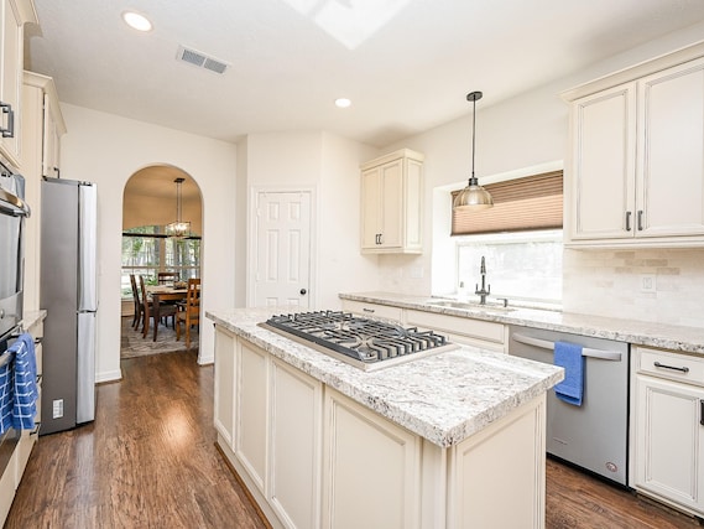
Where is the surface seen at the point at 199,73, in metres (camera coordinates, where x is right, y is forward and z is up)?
(-1.21, 2.77, 1.51)

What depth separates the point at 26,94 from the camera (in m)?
2.26

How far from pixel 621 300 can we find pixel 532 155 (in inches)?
51.3

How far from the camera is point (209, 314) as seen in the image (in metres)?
2.33

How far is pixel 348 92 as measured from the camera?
309 cm

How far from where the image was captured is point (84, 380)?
254cm

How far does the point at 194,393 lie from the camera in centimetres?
327

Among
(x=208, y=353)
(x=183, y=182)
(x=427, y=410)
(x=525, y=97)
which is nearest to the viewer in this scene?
(x=427, y=410)

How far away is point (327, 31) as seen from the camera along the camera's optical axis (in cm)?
229

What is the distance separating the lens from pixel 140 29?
223 centimetres

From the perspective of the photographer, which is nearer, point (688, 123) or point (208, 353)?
point (688, 123)

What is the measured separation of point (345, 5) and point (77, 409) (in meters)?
3.27

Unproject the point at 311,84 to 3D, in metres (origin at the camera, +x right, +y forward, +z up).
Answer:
(-0.35, 2.97, 1.50)

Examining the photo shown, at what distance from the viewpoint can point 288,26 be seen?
7.31 ft

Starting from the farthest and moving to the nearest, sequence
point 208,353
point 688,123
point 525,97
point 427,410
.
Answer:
1. point 208,353
2. point 525,97
3. point 688,123
4. point 427,410

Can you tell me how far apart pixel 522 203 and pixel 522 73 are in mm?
1062

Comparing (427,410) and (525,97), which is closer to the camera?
(427,410)

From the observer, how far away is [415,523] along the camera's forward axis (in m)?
0.95

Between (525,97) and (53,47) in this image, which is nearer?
(53,47)

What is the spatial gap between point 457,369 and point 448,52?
223 cm

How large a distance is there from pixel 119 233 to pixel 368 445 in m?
3.62

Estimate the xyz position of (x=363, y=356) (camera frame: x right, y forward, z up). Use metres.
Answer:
(0.04, 1.25, -0.32)

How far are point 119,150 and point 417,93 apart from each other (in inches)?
119
